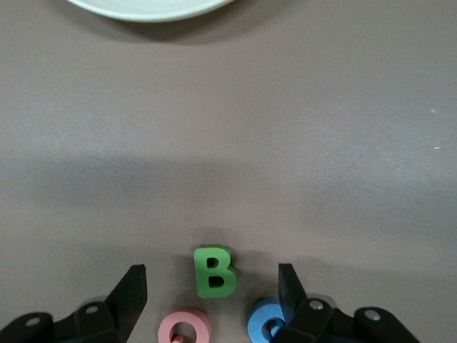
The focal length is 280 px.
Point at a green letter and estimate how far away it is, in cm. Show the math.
Pixel: (215, 274)
Edges: (213, 245), (217, 296)
Span in pixels = √((217 − 213)² + (296 − 245)²) = 51 px
Physical span ≈ 3.2 cm
Distance from the camera = focal length × physical span / span in pixels = 280 × 3.2 / 51 = 17.6 cm
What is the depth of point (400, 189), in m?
0.17
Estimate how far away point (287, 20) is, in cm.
17.1
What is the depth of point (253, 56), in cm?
17.3
